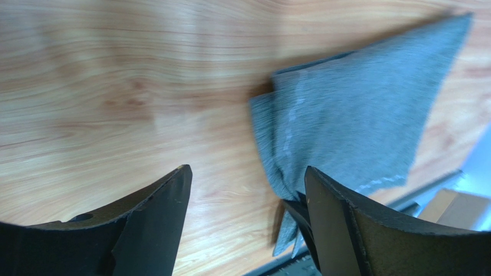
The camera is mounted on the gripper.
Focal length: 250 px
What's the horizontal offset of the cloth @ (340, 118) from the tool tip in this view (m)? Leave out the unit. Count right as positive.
+0.096

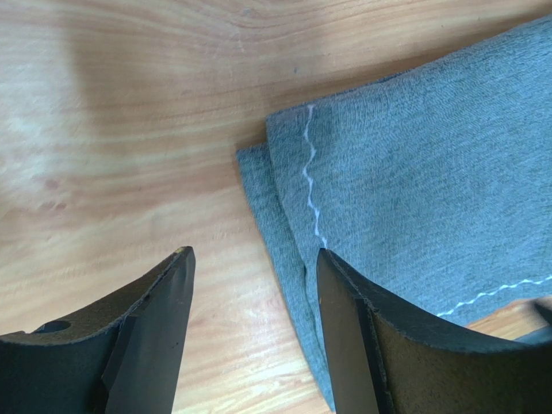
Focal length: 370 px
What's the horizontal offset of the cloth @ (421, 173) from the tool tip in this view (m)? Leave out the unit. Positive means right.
+0.102

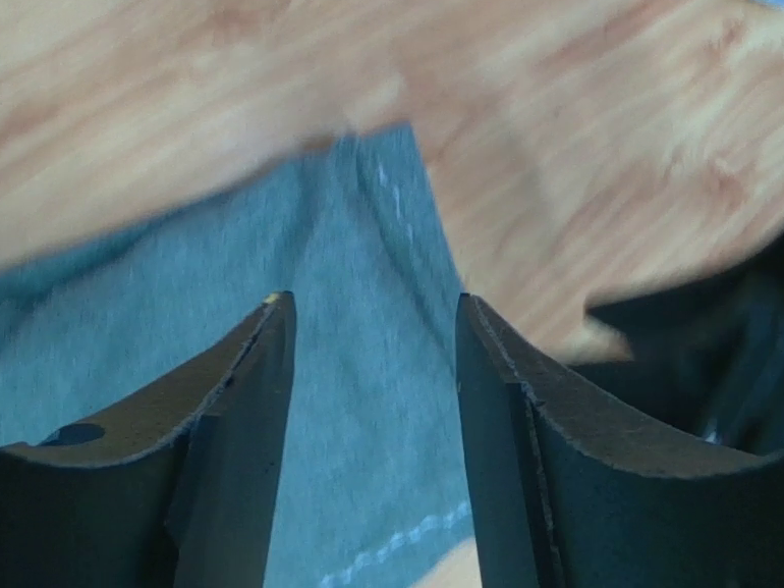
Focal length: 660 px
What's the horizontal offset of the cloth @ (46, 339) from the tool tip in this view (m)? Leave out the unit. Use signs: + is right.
-0.151

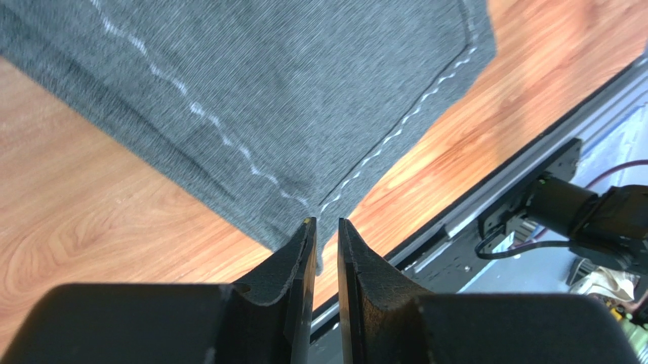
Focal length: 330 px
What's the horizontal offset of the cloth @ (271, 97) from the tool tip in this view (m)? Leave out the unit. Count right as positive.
-0.034

